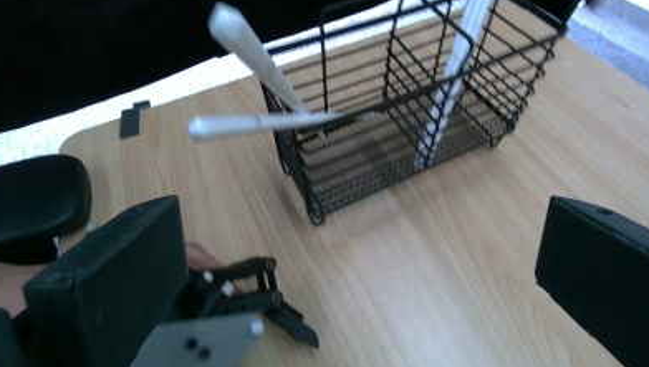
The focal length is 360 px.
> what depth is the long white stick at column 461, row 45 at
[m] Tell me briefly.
Roughly 0.271 metres.
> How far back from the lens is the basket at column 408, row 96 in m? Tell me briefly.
That's 0.220 metres.
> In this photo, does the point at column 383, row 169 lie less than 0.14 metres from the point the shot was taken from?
No.
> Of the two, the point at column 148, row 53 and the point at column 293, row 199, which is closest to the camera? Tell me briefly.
I'd say the point at column 293, row 199.
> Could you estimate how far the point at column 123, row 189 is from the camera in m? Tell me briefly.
0.350 metres, roughly.
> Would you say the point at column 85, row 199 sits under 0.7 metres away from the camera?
Yes.
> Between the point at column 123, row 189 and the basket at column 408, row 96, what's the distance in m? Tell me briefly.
Around 0.285 metres.
